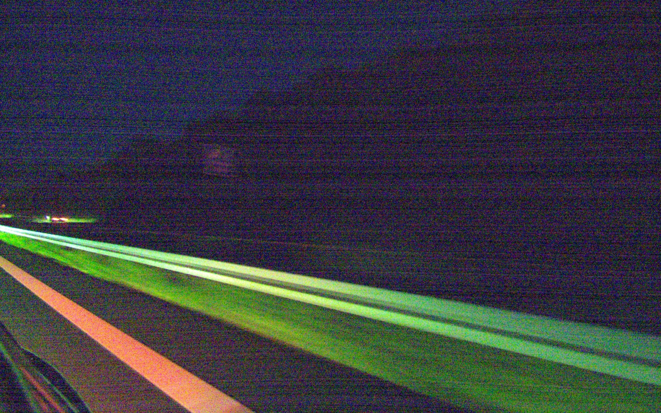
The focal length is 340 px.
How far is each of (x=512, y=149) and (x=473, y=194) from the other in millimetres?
4017

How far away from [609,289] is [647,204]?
21.1m

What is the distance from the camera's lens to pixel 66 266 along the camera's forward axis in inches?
394

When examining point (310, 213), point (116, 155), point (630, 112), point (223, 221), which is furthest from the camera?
point (116, 155)

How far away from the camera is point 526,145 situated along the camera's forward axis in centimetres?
2361

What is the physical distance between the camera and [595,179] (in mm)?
21147

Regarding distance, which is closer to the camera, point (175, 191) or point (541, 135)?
point (541, 135)

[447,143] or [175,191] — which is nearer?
[447,143]

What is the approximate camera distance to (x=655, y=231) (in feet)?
61.5

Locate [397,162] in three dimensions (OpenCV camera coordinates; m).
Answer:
(6.46, -3.72, 30.65)

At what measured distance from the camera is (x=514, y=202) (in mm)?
23567

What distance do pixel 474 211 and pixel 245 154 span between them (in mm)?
29085

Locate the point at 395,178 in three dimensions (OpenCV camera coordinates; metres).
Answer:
(6.06, -2.28, 29.89)

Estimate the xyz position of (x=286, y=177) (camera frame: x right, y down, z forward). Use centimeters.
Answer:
(-453, -323, 4020)

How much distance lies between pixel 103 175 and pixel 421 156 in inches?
3033

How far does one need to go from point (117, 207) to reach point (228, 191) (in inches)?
1498

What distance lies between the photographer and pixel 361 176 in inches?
1276

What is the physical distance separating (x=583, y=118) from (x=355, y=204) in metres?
18.0

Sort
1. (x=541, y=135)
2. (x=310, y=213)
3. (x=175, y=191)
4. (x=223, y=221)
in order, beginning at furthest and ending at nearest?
1. (x=175, y=191)
2. (x=223, y=221)
3. (x=310, y=213)
4. (x=541, y=135)

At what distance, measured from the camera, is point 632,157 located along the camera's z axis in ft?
69.2

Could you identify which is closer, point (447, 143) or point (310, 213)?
point (447, 143)

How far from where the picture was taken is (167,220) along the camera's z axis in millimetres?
55679

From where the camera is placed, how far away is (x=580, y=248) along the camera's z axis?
1761 cm
